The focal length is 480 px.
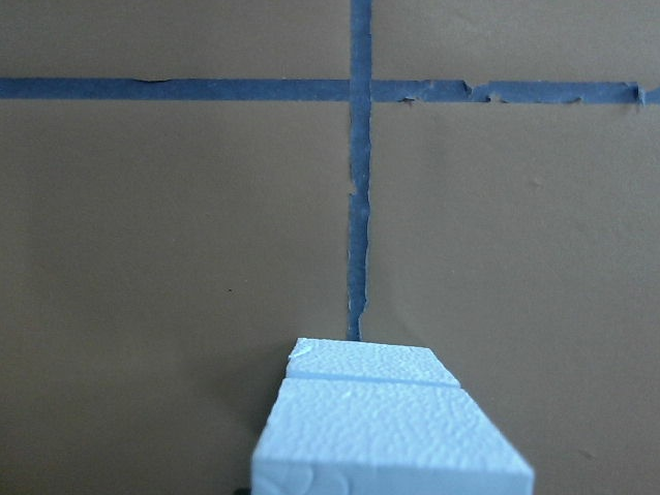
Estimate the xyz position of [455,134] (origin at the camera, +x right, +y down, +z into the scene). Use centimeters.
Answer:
(5.8, -5.2, 22.1)

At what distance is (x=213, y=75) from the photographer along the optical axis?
0.731ft

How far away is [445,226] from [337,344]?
73 mm

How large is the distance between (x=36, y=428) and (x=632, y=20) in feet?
1.101

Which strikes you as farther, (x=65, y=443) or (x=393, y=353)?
(x=65, y=443)

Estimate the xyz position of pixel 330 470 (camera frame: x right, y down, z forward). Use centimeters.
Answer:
(0.0, 4.7, 10.2)

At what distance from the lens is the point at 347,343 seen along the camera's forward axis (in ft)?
0.698

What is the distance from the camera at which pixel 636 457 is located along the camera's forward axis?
22.1 centimetres

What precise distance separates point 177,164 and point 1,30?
10.4 cm

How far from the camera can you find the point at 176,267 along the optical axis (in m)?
0.223

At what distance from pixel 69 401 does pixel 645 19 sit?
0.320 meters

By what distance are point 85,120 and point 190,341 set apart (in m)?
0.114

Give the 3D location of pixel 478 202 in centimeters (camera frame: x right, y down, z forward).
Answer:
(6.8, -2.1, 22.1)

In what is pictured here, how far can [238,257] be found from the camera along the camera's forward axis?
0.223m

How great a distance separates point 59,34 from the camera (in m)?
0.223

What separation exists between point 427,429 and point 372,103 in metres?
0.150

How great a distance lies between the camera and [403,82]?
222 millimetres

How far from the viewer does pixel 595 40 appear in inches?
8.68

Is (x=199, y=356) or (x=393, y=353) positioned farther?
(x=199, y=356)

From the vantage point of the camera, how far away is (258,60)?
0.222 meters
